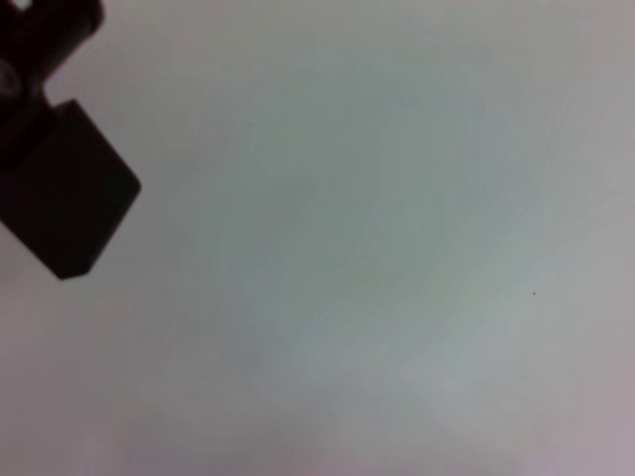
From this vantage point, how far off is the spot at (122, 315), in inches? No need to be exact. Just the number.
=> 8
The spot at (241, 74) — depth, in inches? No need to be exact. Just the number.
=> 8
What's the camera's distance to the spot at (552, 358), in inches? No need to be exact. Just the number.
=> 7
Depth reading at the spot at (116, 140), in inches? No need to be exact. Just the number.
=> 8
From this vantage point, how far off is the spot at (378, 173), in inches? No need to be exact. Just the number.
=> 8
how far away is the spot at (116, 140) from the spot at (122, 315)
I need it in inches. No need to be exact. Just the number.
=> 2
Give me the depth of the spot at (495, 228). I need it in inches. No need to be exact. Just the number.
=> 8
